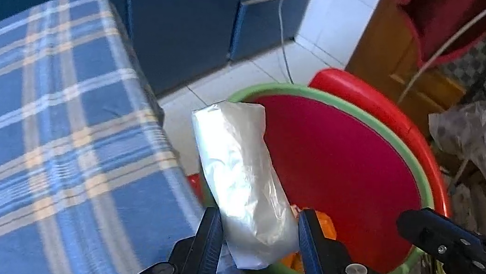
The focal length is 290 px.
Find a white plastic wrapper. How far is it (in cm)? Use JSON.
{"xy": [260, 225], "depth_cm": 11.3}
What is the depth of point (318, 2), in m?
1.070
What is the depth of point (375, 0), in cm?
90.9
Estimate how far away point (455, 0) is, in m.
0.578
